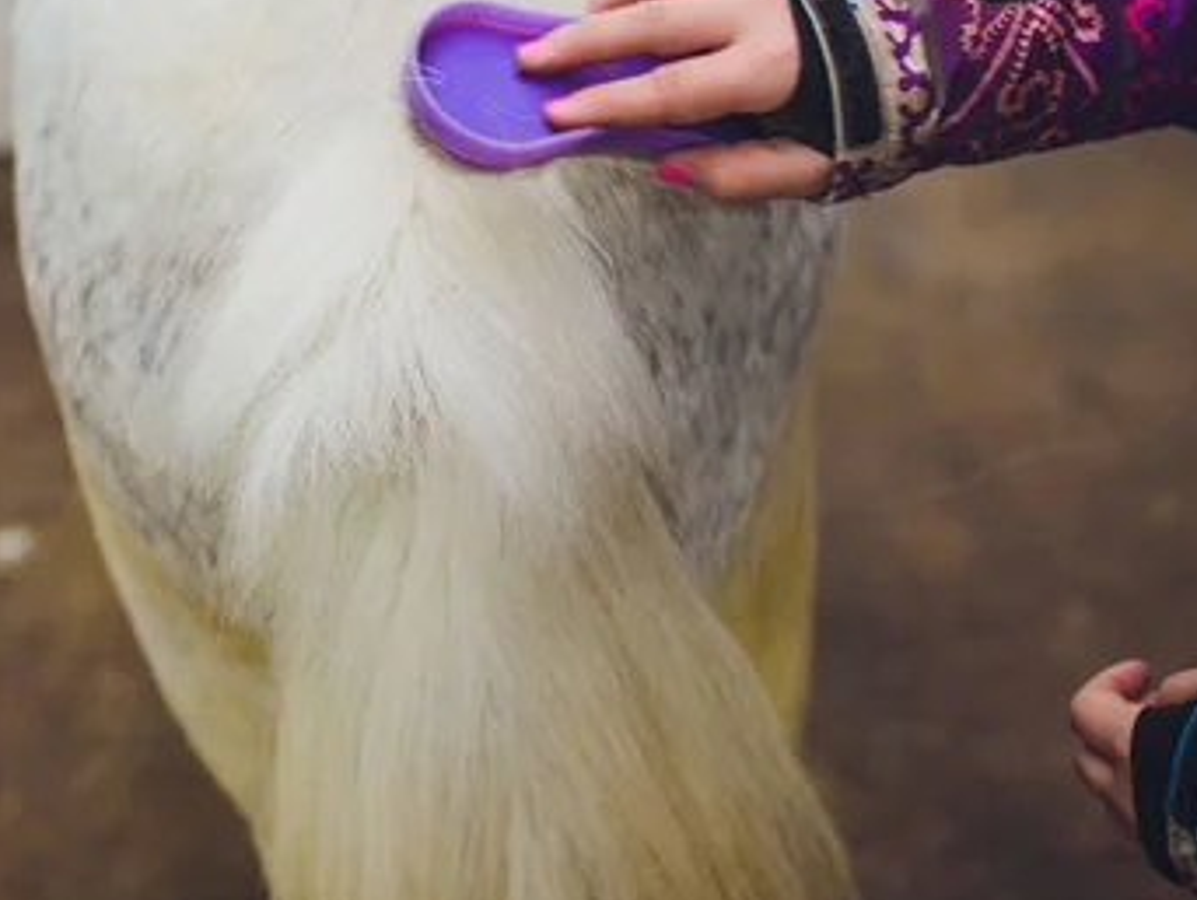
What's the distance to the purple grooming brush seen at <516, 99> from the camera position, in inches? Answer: approx. 37.0 in
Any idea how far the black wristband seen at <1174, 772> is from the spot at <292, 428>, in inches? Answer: approx. 15.9 in
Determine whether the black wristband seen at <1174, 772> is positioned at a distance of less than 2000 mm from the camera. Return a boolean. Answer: true
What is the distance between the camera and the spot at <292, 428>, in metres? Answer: approx. 0.909 m
